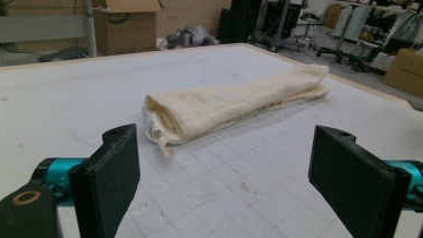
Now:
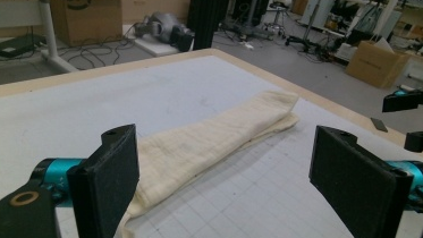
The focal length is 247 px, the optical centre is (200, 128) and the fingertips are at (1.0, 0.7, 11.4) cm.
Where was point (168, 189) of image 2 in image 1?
[204, 125]
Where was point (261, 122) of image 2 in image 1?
[291, 86]
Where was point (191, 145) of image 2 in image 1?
[224, 97]
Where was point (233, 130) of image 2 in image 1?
[263, 89]
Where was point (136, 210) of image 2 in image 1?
[175, 138]
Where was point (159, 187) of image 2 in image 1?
[196, 122]
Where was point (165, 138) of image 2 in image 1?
[200, 91]
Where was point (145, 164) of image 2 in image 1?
[183, 107]
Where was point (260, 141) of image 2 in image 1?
[290, 105]
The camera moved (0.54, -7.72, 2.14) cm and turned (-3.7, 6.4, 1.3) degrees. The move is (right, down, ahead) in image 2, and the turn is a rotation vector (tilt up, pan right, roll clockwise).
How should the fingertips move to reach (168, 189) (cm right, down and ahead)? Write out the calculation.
Match in image 1: (204, 125)
Lens distortion: small
Without the rotation = (204, 125) rotated by (3.7, -6.4, -1.3) degrees = (176, 109)
Parallax in y = 109 − 189 = -80 px
Pixels from centre = 109 − 128 = -19 px
Depth = (focal length × move down − pixels from centre × move ahead) / parallax = (247 × (-7.72) − (-19) × 2.14) / (-80) = (-1906.84 − (-40.66)) / (-80) = -1866.18 / (-80) = 23.3 cm
Right of the camera = (x − centre x) × depth / focal length = (168 − 200) × 23.3 / 247 = -3.0 cm
Down from the camera = (y − centre y) × depth / focal length = (189 − 128) × 23.3 / 247 = 5.8 cm
From the fingertips = (right, down, depth) − fingertips = (-3.0, 5.8, 23.3) − (1.0, 0.7, 11.4) = (-4.0, 5.1, 11.9) cm
Would the fingertips close on that exact spot? no
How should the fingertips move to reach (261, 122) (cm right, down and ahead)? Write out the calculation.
Match in image 1: (291, 86)
Lens distortion: small
Without the rotation = (291, 86) rotated by (3.7, -6.4, -1.3) degrees = (261, 69)
Parallax in y = 69 − 122 = -53 px
Pixels from centre = 69 − 128 = -59 px
Depth = (focal length × move down − pixels from centre × move ahead) / parallax = (247 × (-7.72) − (-59) × 2.14) / (-53) = (-1906.84 − (-126.26)) / (-53) = -1780.58 / (-53) = 33.6 cm
Right of the camera ≈ 8.2 cm
Down from the camera ≈ -0.7 cm
From the fingertips = (right, down, depth) − fingertips = (8.2, -0.7, 33.6) − (1.0, 0.7, 11.4) = (7.2, -1.4, 22.2) cm
Would the fingertips close on that exact spot? no
